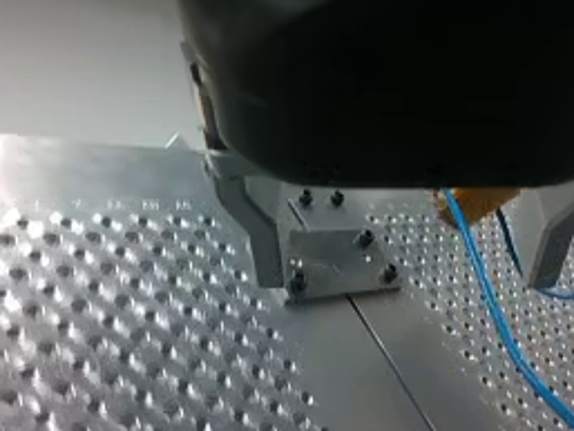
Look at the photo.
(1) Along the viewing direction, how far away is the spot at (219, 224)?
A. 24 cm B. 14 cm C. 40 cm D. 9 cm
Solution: C
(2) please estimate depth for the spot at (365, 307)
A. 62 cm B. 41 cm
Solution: B
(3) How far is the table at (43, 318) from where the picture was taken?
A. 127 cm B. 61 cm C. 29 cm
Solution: C
